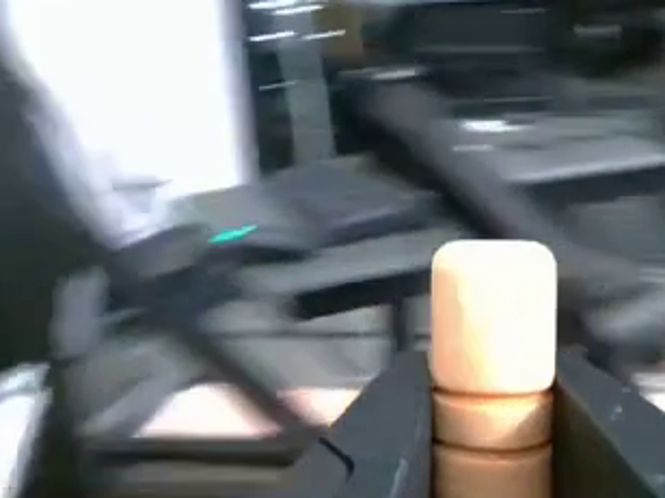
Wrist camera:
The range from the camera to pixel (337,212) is 37 inches.
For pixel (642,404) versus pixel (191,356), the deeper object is pixel (191,356).
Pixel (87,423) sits 20 inches from the camera.
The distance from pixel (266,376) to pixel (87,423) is 6 inches.
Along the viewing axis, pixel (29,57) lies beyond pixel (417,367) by 14 inches.
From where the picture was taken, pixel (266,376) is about 19 inches away.
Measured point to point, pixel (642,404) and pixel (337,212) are 34 inches apart.
